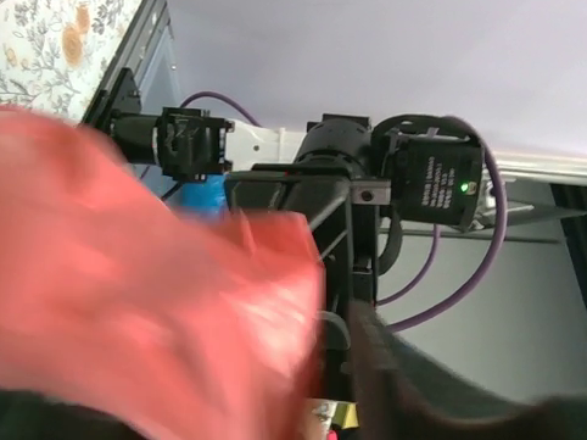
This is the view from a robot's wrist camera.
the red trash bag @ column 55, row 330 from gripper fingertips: 0.081m.
